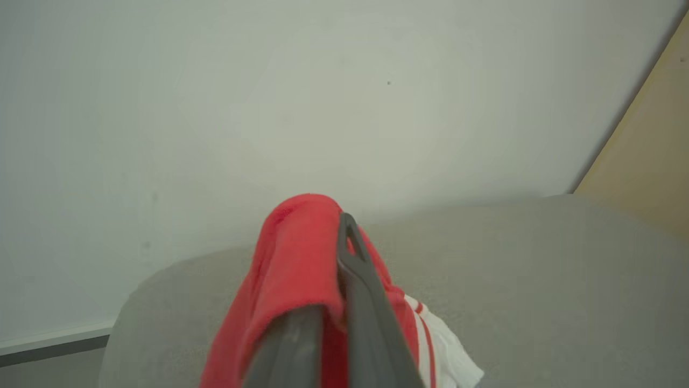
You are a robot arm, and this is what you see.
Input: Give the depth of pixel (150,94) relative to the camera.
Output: That's 0.318 metres.
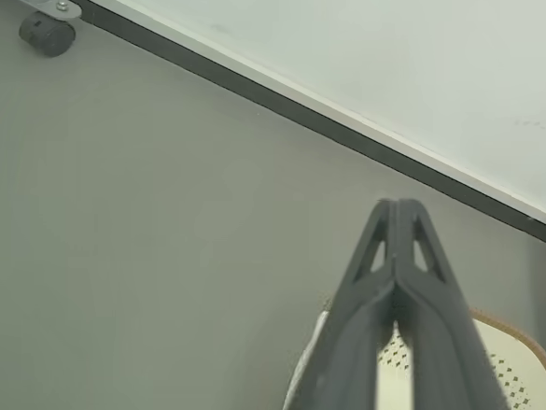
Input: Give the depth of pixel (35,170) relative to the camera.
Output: That's 0.596 metres.
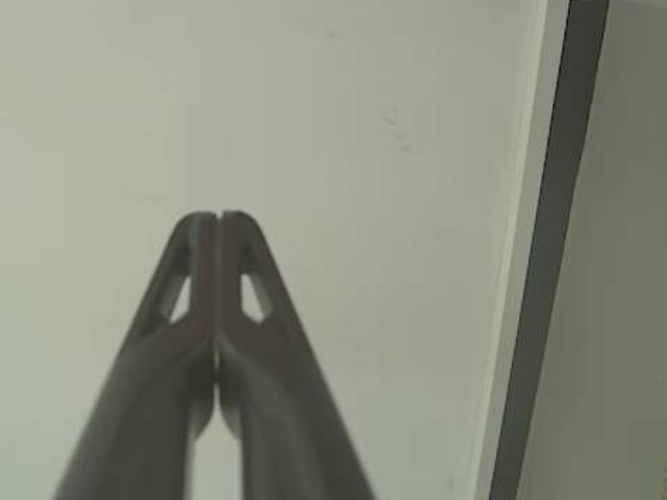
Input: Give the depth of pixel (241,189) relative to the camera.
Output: That's 0.675 metres.
